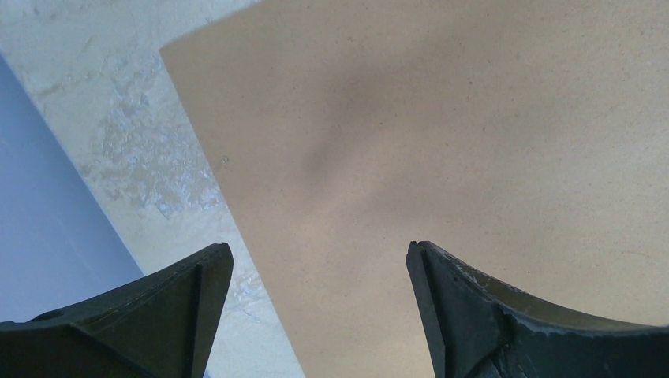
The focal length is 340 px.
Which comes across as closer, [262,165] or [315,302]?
[262,165]

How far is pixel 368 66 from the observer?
0.208m

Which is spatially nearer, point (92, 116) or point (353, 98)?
point (353, 98)

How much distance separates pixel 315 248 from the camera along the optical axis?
256 millimetres

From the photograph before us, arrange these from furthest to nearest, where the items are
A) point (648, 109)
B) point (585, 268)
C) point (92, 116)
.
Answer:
point (92, 116) > point (585, 268) > point (648, 109)

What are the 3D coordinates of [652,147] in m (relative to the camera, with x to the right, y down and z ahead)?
(0.182, -0.026, 0.195)

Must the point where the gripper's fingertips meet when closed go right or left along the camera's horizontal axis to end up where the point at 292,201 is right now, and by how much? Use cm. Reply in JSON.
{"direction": "left", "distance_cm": 2.7}

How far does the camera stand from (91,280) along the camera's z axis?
11.65 inches

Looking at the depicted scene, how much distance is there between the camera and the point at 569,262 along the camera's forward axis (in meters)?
0.226

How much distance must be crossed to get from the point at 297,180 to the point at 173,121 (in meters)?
0.099

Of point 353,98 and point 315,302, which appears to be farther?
point 315,302

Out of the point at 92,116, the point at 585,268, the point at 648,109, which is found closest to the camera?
the point at 648,109

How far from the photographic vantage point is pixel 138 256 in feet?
0.951

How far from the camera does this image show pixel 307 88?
0.219m

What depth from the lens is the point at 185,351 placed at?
0.103m

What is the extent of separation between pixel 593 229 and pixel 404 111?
14.4cm

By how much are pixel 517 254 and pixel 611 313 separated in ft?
0.256

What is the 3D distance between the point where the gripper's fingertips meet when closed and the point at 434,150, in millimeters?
110

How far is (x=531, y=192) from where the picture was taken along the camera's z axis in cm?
21.5

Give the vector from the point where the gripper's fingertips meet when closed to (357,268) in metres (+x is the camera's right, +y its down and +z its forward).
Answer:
(0.021, 0.032, 0.107)

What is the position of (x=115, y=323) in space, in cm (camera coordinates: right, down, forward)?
(-4.7, 2.8, 7.0)

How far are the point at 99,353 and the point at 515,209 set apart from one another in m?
0.225

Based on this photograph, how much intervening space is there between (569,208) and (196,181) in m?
0.259

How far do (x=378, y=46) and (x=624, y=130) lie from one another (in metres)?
0.152

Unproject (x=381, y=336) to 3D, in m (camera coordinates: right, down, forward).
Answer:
(0.034, 0.116, 0.272)

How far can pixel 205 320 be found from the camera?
0.385ft

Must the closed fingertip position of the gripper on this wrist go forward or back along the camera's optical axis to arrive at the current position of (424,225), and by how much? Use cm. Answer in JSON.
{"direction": "forward", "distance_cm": 8.7}
